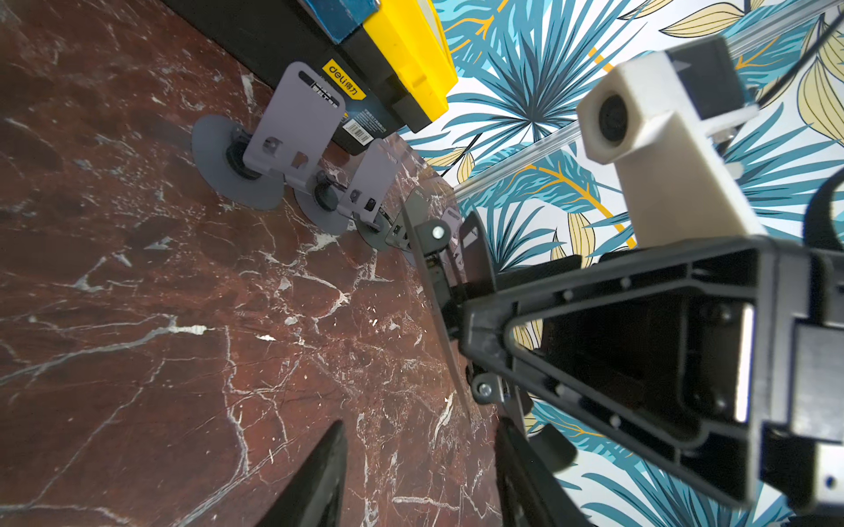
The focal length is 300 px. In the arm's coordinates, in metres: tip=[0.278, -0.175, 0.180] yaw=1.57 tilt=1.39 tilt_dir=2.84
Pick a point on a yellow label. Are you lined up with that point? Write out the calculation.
Yellow label: pixel (332, 68)
Going straight down, the gripper lands at: (157, 482)
Gap right in the picture ≈ -0.054 m, ignoring height (the point only appears right of the landing spot because of the viewpoint)
Gap up in the picture ≈ 0.336 m
Picture right, in the arm's axes = (cos(yaw), sin(yaw)) = (cos(1.57), sin(1.57)) = (0.001, 1.000)
Picture up, in the arm's axes = (-sin(yaw), cos(yaw)) = (-1.000, 0.001)
Move = gap right × picture right + gap up × picture up = -0.054 × (0.001, 1.000) + 0.336 × (-1.000, 0.001) = (-0.336, -0.054) m
Goal = tip + move = (0.278, -0.175) + (-0.336, -0.054) = (-0.058, -0.229) m
Distance to move = √((-0.336)² + (-0.054)²) = 0.340 m
Lined up (within 0.02 m)? 0.340 ≥ 0.02, so no
